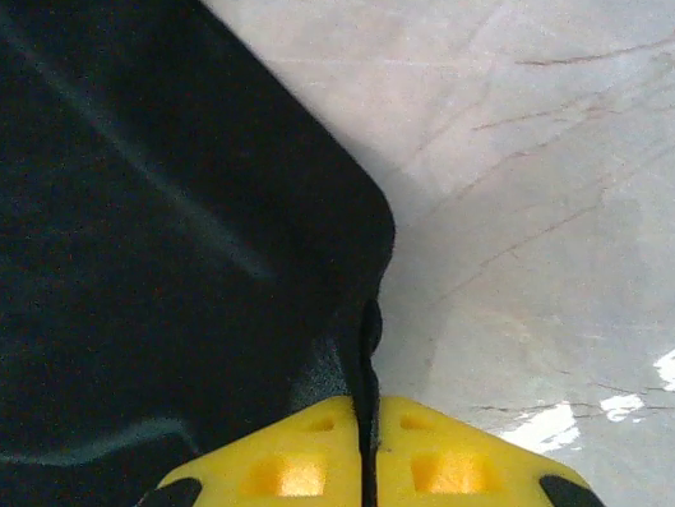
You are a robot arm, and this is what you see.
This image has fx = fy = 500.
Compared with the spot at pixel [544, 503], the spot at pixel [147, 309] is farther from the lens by 10.4 cm.
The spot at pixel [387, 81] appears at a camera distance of 11.8 cm.
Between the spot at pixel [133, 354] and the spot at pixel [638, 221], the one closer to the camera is the spot at pixel [638, 221].
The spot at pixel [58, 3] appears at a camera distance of 14.1 cm.
